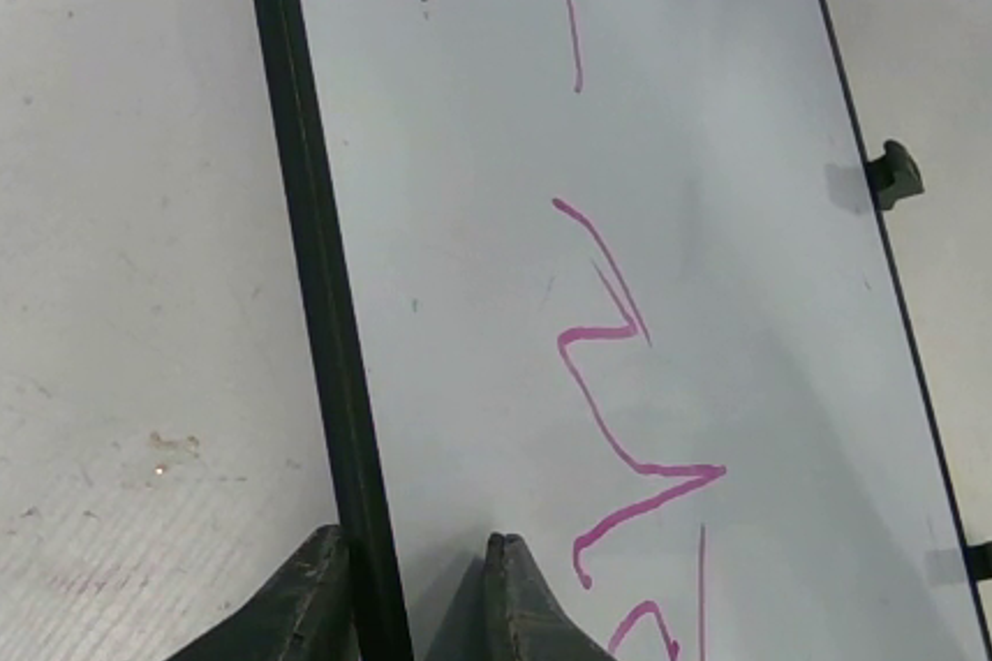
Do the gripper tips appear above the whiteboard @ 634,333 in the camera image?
no
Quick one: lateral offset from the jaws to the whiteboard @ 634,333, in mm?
right 41
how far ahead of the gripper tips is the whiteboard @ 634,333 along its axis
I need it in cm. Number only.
6.5
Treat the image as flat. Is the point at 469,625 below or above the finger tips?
below
